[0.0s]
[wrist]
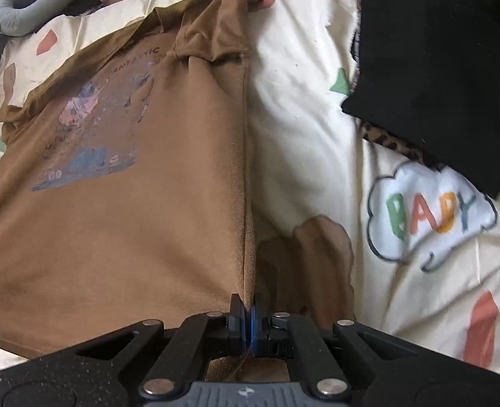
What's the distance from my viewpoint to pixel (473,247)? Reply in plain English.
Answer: Measured from the camera, pixel (473,247) is 25.1 cm away.
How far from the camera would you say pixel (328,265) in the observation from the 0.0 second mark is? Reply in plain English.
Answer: The estimated depth of pixel (328,265) in the observation from the 0.0 second mark from the camera is 28.7 cm.
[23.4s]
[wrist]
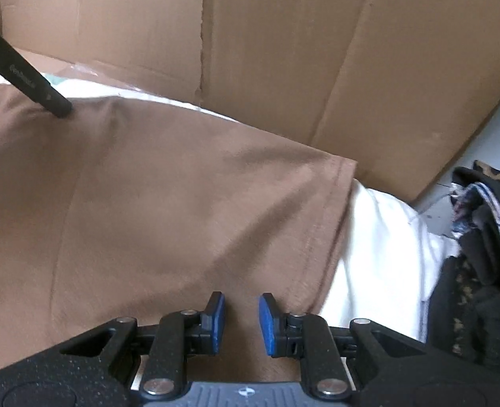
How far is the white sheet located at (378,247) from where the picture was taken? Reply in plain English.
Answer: Along the camera's viewing axis, the white sheet located at (378,247) is 20.1 cm out.
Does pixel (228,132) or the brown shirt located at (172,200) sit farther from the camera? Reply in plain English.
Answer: Between pixel (228,132) and the brown shirt located at (172,200), the one lying at greater depth is pixel (228,132).
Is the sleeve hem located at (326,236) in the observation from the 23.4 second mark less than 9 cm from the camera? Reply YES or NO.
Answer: NO
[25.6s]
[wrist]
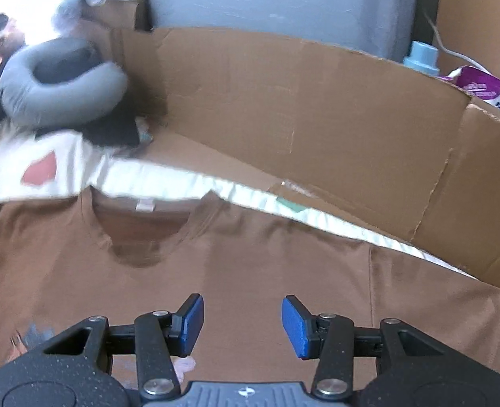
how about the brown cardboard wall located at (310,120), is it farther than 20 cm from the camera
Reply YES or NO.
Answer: YES
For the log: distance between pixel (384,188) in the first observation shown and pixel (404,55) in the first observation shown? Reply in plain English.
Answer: Going straight from pixel (384,188) in the first observation shown to pixel (404,55) in the first observation shown covers 15.7 cm.
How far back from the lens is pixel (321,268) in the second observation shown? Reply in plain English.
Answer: The scene depth at pixel (321,268) in the second observation shown is 17.8 cm.
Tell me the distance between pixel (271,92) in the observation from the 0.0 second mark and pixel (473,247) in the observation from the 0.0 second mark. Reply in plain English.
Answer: The actual distance between pixel (271,92) in the observation from the 0.0 second mark and pixel (473,247) in the observation from the 0.0 second mark is close to 31.3 cm.
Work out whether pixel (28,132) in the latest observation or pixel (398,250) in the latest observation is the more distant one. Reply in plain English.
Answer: Measured from the camera, the farther of pixel (28,132) in the latest observation and pixel (398,250) in the latest observation is pixel (28,132) in the latest observation.
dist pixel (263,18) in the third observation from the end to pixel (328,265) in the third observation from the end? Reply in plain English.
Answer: A straight line from pixel (263,18) in the third observation from the end to pixel (328,265) in the third observation from the end would be 39.6 cm long.
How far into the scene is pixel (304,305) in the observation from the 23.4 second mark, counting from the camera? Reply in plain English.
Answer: Pixel (304,305) in the observation from the 23.4 second mark is at a depth of 16.1 cm.
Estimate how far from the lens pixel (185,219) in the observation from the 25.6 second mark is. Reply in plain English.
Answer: Measured from the camera, pixel (185,219) in the observation from the 25.6 second mark is 35.0 cm away.
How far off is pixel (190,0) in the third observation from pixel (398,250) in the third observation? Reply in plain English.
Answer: From pixel (398,250) in the third observation to pixel (190,0) in the third observation it is 49.7 cm.
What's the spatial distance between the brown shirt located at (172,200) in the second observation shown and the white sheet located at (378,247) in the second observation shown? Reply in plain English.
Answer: The brown shirt located at (172,200) in the second observation shown and the white sheet located at (378,247) in the second observation shown sit about 15.0 cm from each other.
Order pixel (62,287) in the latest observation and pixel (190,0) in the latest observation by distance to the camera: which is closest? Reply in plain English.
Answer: Of pixel (62,287) in the latest observation and pixel (190,0) in the latest observation, nearest the camera position is pixel (62,287) in the latest observation.
